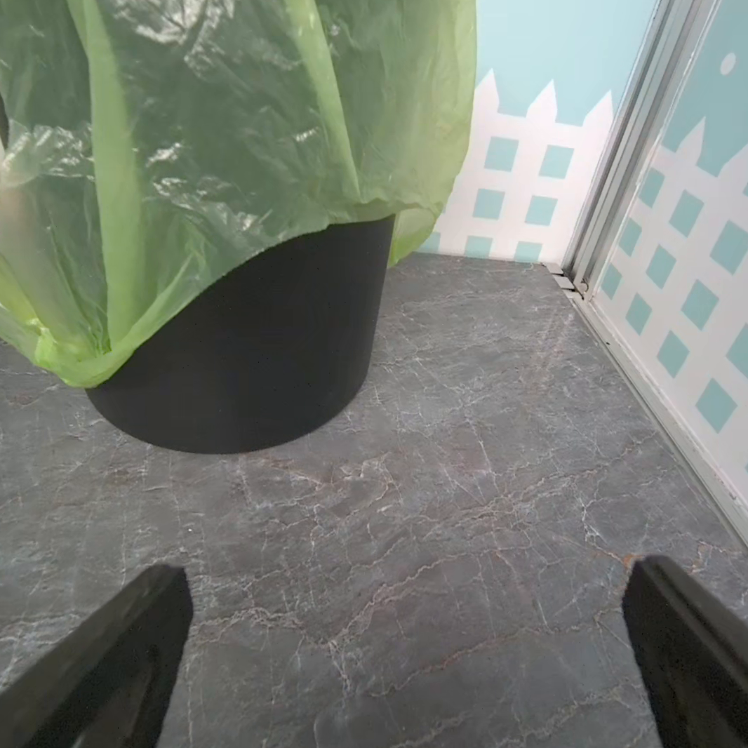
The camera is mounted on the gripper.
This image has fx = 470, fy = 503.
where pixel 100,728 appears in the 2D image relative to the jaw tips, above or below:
below
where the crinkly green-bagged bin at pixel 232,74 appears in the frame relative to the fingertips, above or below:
above
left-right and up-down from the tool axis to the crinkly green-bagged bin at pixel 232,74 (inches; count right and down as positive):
(-2.0, -3.5)
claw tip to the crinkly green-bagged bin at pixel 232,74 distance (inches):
5.2
